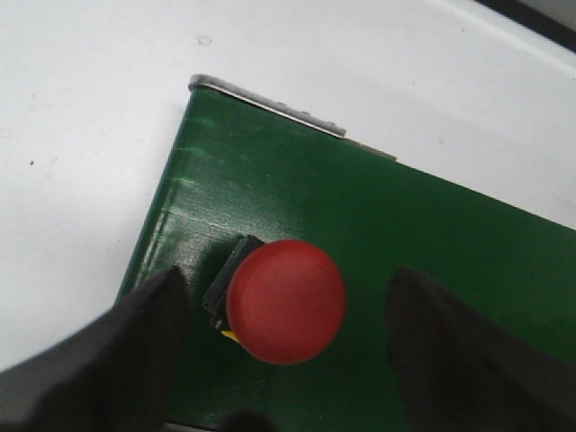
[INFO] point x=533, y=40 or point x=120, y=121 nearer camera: point x=120, y=121
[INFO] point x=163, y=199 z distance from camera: 0.202 m
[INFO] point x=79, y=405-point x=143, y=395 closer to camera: point x=79, y=405
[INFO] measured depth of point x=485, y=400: 0.074 m
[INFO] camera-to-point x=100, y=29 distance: 0.267 m
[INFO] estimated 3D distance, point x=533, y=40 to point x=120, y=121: 0.320 m
